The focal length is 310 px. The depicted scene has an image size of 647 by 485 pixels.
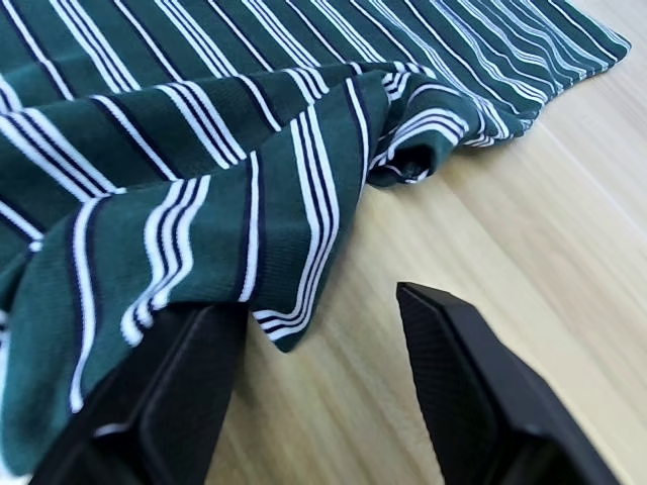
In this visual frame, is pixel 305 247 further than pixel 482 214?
No

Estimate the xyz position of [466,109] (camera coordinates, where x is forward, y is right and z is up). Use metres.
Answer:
(0.132, 0.061, 0.065)

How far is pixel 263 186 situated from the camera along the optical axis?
0.321ft

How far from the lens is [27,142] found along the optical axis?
8.4 cm

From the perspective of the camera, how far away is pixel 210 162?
11.1cm

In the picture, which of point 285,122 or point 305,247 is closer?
point 305,247

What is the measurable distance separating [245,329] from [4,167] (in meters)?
0.08

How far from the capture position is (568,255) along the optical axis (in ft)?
0.47

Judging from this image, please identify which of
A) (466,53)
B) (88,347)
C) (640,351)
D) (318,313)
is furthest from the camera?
(466,53)

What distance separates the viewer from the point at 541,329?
12.4cm

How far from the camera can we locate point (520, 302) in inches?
5.00

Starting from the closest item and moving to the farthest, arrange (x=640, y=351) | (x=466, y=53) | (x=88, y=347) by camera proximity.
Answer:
1. (x=88, y=347)
2. (x=640, y=351)
3. (x=466, y=53)

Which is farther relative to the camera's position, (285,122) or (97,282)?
(285,122)

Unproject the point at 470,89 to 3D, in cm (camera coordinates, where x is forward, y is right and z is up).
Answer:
(17.0, 8.1, 9.6)

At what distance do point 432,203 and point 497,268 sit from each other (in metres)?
0.04

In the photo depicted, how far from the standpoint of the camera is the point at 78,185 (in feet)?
0.30

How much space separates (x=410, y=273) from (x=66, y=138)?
0.12m

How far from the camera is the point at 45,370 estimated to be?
0.07 meters

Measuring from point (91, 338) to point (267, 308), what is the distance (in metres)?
0.04

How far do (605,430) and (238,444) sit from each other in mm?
133

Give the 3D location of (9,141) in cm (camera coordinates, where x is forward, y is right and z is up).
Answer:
(8.2, -8.6, 3.3)

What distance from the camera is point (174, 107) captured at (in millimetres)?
102

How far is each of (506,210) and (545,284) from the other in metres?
0.04
